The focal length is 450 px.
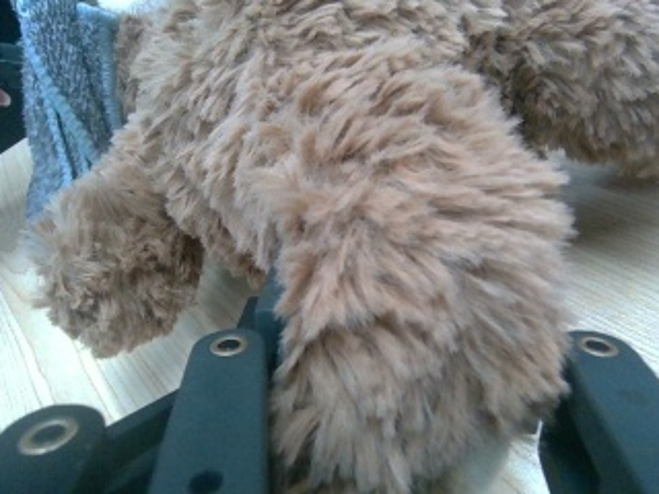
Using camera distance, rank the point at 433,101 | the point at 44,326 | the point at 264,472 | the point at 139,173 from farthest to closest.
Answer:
the point at 44,326 > the point at 139,173 > the point at 433,101 > the point at 264,472

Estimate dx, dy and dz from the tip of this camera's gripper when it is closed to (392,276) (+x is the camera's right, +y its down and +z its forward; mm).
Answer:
(-4, -2, -47)

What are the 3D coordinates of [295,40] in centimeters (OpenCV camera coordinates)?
(-0.7, -4.1, 8.8)

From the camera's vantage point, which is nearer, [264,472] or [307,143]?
[264,472]

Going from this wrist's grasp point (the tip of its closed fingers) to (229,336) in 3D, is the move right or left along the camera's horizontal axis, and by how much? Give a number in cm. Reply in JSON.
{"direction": "left", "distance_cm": 3.0}

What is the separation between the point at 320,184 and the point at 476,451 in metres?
0.047

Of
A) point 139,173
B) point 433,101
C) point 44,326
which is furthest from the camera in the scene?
point 44,326

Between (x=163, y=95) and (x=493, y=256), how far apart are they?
0.270 ft

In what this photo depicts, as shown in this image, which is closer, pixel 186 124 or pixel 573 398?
pixel 573 398

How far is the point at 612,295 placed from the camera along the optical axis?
0.136 meters

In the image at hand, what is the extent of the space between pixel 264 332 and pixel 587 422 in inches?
1.98

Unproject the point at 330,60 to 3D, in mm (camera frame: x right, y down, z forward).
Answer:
(0, -35, 84)

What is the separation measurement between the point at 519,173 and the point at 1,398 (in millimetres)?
244

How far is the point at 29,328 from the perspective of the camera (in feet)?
0.789

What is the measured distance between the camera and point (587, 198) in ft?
0.536

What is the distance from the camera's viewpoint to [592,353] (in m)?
0.069

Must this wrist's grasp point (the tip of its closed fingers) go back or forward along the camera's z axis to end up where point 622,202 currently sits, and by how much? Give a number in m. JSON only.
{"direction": "forward", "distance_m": 0.045}

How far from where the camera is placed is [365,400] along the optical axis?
0.199ft

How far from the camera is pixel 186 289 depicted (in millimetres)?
151

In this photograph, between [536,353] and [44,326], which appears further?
[44,326]

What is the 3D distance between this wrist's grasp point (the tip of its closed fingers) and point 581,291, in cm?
7.4

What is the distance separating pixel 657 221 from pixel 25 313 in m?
0.300

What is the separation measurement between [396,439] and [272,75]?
68 mm

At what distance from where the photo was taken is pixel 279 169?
7.6 cm

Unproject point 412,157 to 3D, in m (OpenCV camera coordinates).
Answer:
(0.014, -0.015, 0.072)

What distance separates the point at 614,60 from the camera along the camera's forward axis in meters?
0.125

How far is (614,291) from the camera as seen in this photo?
13.6 cm
